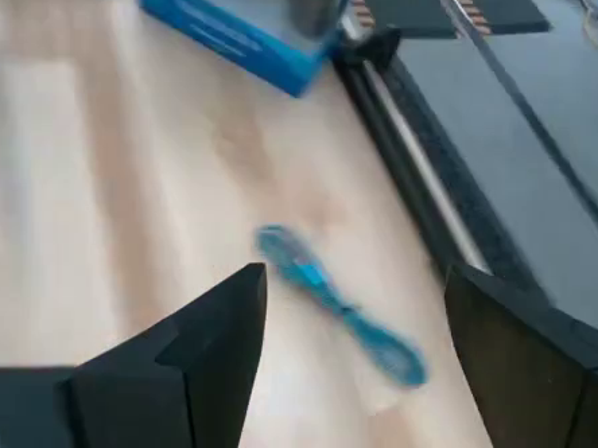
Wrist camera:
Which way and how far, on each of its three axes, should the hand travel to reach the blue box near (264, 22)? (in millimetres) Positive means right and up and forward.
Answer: [-53, 73, 286]
